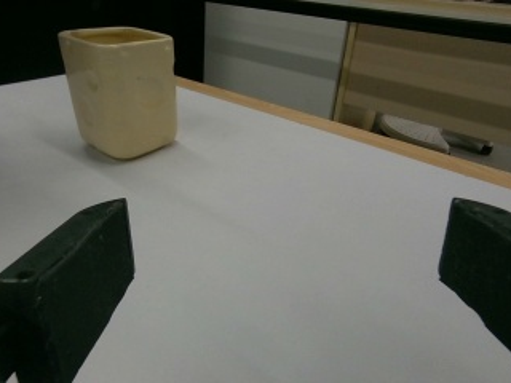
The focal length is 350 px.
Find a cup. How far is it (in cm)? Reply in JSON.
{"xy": [122, 90], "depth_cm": 30.2}
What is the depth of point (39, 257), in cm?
6.3
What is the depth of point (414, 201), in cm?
31.1
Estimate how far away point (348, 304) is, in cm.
20.9
